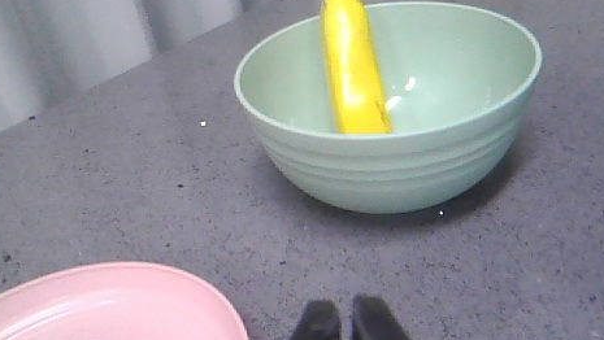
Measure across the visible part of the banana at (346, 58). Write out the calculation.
Real size ≈ 3.5 cm
Edges: (327, 63), (374, 53)
Size in pixels = sqrt((374 - 327)^2 + (63 - 53)^2) = 48 px
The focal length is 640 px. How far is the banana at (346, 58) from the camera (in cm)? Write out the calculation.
Depth = focal length * real size / size in pixels = 640 * 3.5 / 48 = 46.7 cm
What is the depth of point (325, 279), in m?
0.392
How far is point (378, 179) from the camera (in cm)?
36.0
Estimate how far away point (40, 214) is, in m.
0.473
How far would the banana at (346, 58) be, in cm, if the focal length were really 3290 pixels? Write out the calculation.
Depth = focal length * real size / size in pixels = 3290 * 3.5 / 48 = 239.9 cm
